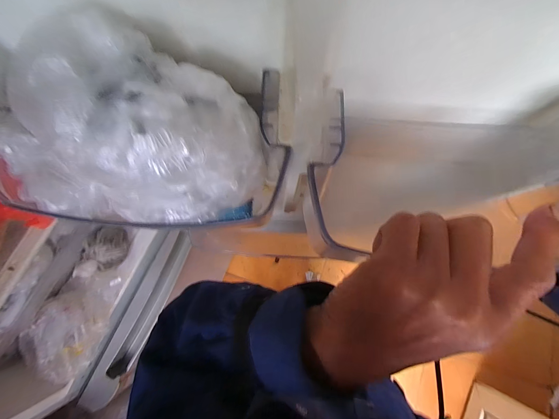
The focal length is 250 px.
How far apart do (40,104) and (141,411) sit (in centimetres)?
24.8

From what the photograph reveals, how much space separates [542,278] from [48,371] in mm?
781

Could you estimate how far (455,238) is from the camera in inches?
5.64

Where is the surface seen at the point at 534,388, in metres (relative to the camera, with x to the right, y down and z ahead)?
(1.038, 0.731, 1.008)

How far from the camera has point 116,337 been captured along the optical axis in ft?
2.023

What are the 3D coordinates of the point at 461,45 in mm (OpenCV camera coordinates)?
(581, -523, 791)

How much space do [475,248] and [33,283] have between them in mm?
673

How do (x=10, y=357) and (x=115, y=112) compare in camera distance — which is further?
(x=10, y=357)

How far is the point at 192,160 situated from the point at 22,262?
50.2cm

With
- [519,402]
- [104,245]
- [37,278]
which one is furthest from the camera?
[519,402]

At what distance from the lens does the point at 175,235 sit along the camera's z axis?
0.674 meters

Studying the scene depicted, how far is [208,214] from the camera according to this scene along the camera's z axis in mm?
175

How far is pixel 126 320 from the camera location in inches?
24.59

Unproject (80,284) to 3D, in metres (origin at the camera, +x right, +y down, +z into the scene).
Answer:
(-0.450, 0.169, 0.559)

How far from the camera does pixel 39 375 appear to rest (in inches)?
19.72

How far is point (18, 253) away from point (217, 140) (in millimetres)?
503

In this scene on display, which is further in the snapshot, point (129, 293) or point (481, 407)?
point (481, 407)

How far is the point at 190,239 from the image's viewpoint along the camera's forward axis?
70.9 cm

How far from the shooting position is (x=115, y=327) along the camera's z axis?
60.9 cm

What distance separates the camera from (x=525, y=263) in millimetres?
136

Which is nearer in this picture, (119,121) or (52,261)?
(119,121)

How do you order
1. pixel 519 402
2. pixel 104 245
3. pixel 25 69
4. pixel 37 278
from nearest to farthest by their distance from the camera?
pixel 25 69 → pixel 37 278 → pixel 104 245 → pixel 519 402

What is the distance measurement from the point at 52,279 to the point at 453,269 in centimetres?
67.9
